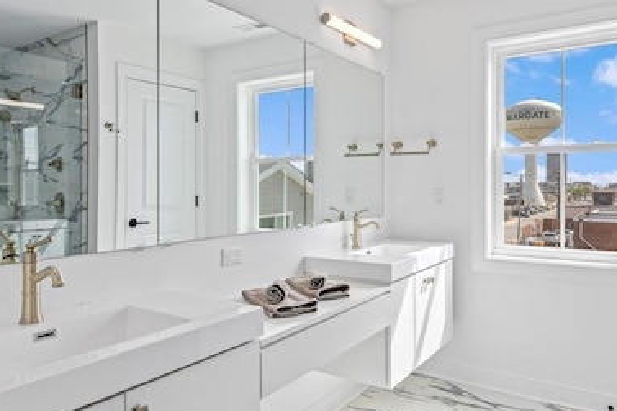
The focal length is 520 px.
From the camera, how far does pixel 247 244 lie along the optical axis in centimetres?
235

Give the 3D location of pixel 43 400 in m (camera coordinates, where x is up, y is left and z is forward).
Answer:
(-0.39, 0.54, 1.03)

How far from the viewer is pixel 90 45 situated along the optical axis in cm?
169

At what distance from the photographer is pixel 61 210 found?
1603mm

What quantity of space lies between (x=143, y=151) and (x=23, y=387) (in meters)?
1.04

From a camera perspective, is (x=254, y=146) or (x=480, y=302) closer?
(x=254, y=146)

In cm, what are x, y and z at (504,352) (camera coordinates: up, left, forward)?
(-92, -122, 325)

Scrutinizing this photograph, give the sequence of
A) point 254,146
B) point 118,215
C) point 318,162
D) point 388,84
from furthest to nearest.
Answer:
1. point 388,84
2. point 318,162
3. point 254,146
4. point 118,215

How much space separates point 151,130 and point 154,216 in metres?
0.32

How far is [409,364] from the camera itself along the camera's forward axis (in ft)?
9.13

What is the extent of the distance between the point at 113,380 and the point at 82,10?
1185 millimetres

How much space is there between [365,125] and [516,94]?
0.97 meters

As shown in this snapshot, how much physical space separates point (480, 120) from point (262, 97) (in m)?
1.53

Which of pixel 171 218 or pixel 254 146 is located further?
pixel 254 146

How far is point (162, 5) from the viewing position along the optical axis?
6.30ft

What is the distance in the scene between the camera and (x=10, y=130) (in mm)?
1460

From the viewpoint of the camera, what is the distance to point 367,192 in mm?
3349

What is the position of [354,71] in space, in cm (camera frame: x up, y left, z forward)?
(82, -28, 315)

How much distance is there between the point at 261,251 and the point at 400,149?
154cm

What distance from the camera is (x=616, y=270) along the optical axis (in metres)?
2.93

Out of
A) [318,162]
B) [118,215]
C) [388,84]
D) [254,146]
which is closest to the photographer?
[118,215]

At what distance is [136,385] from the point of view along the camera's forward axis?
1.23 metres

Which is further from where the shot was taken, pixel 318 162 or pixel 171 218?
pixel 318 162
